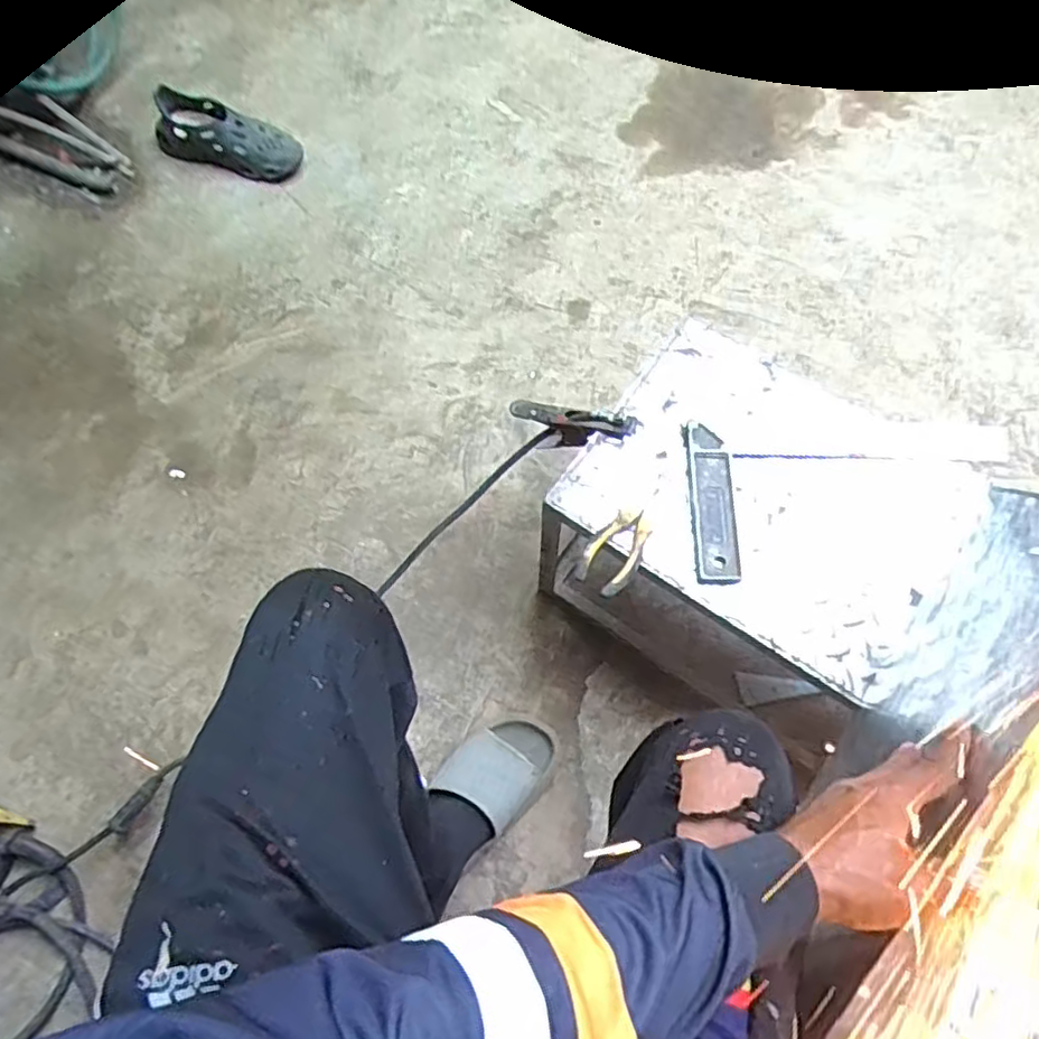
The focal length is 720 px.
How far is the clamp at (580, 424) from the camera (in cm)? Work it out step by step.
Opposite edges: (509, 411), (635, 431)
Actual size parallel to the image plane: about 14.8 cm
Apparent size = sqrt((635 - 509)^2 + (431 - 411)^2) = 128 px
Depth = focal length * actual size / apparent size = 720 * 14.8 / 128 = 83.2 cm
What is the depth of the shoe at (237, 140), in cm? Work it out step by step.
Opposite edges: (158, 118), (304, 160)
Actual size parallel to the image plane: about 28.9 cm
Apparent size = sqrt((304 - 158)^2 + (160 - 118)^2) = 152 px
Depth = focal length * actual size / apparent size = 720 * 28.9 / 152 = 136.9 cm
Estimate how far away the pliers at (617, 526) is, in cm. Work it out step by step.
Opposite edges: (653, 508), (600, 591)
Actual size parallel to the image plane: about 9.9 cm
Apparent size = sqrt((653 - 600)^2 + (591 - 508)^2) = 98 px
Depth = focal length * actual size / apparent size = 720 * 9.9 / 98 = 72.7 cm
